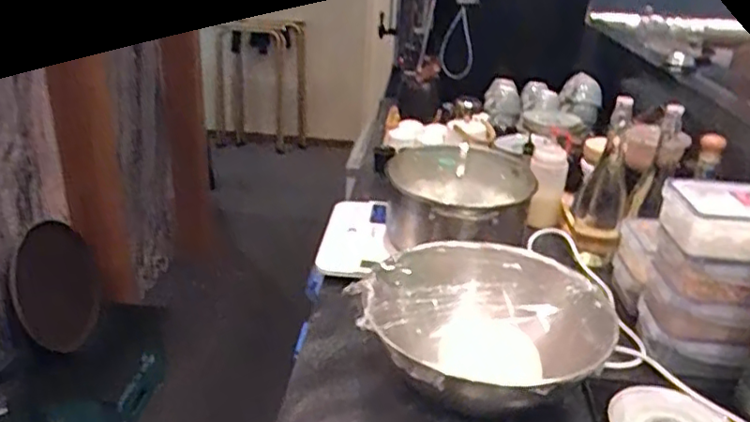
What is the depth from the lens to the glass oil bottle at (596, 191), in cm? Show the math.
Edge pixels: (624, 96), (585, 261)
Real span across the line of sight ≈ 30.5 cm
Span in pixels = √((624 − 585)² + (261 − 96)²) = 170 px
Focal length ≈ 610 px
Depth = focal length × real span ÷ span in pixels = 610 × 30.5 ÷ 170 = 109.4 cm
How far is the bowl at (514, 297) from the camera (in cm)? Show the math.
Edge pixels: (355, 324), (618, 324)
Real span across the line of sight ≈ 36.0 cm
Span in pixels = 618 − 355 = 263 px
Depth = focal length × real span ÷ span in pixels = 610 × 36.0 ÷ 263 = 83.5 cm
